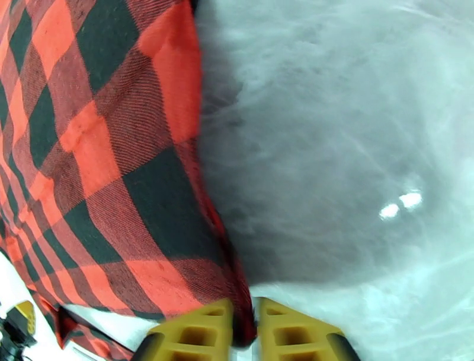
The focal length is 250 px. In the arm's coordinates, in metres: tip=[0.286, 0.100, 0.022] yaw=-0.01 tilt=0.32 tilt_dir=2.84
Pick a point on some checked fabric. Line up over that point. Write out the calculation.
Checked fabric: pixel (111, 226)
Going straight down, the gripper lands at: (253, 297)
Error right in the image ≈ -0.073 m
Error up in the image ≈ 0.018 m
Image right, in the arm's axes = (cos(yaw), sin(yaw)) = (cos(-0.01), sin(-0.01)) = (1.000, -0.010)
Image up, in the arm's axes = (-sin(yaw), cos(yaw)) = (0.010, 1.000)
Move = error right * image right + error up * image up = -0.073 * (1.000, -0.010) + 0.018 * (0.010, 1.000) = (-0.073, 0.019) m
Goal = tip + move = (0.286, 0.100) + (-0.073, 0.019) = (0.213, 0.119) m
Distance to move = sqrt((-0.073)^2 + 0.019^2) = 0.075 m
Lined up to begin with (within 0.02 m)? 0.075 >= 0.02, so no
